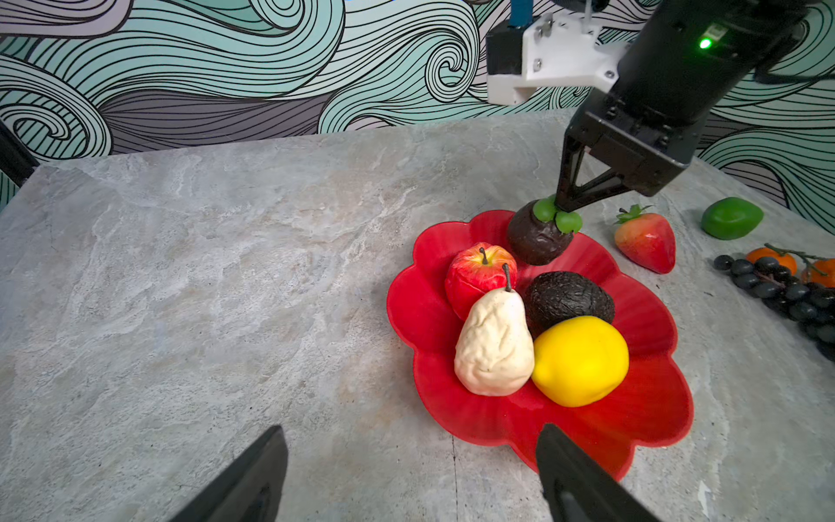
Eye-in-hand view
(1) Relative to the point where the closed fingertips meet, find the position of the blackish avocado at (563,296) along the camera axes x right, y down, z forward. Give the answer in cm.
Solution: (14.2, -2.7, 17.7)
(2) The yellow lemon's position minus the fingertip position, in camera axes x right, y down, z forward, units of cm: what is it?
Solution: (13.2, 1.0, 13.2)
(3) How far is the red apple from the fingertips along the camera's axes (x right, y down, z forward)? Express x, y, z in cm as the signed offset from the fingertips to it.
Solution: (5.9, -4.7, 16.8)
